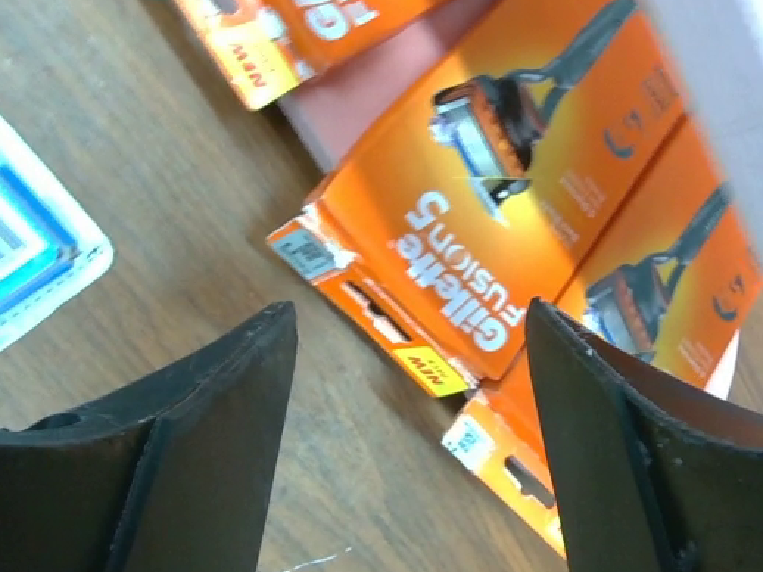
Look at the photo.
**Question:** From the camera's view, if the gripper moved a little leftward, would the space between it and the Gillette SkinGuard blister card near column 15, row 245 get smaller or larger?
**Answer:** Smaller.

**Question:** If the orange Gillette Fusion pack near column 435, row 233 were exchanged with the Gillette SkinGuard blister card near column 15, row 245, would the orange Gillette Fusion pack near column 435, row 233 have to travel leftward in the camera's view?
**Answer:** Yes.

